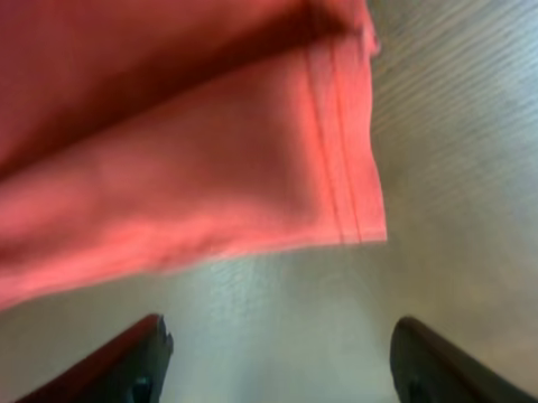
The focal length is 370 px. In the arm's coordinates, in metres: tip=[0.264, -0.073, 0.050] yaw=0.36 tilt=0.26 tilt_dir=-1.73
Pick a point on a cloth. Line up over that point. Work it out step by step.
Cloth: at (146, 124)
Going straight down, the gripper lands at: (300, 195)
Error right in the picture ~ -0.058 m
Error up in the picture ~ 0.026 m
Picture right, in the arm's axes = (cos(yaw), sin(yaw)) = (cos(0.36), sin(0.36)) = (0.936, 0.352)
Picture up, in the arm's axes = (-sin(yaw), cos(yaw)) = (-0.352, 0.936)
Move = error right * picture right + error up * picture up = -0.058 * (0.936, 0.352) + 0.026 * (-0.352, 0.936) = (-0.063, 0.004) m
Target = tip + move = (0.264, -0.073) + (-0.063, 0.004) = (0.201, -0.069) m
Distance to move = sqrt((-0.063)**2 + 0.004**2) = 0.063 m
Lined up to begin with (within 0.02 m)? 0.063 >= 0.02, so no
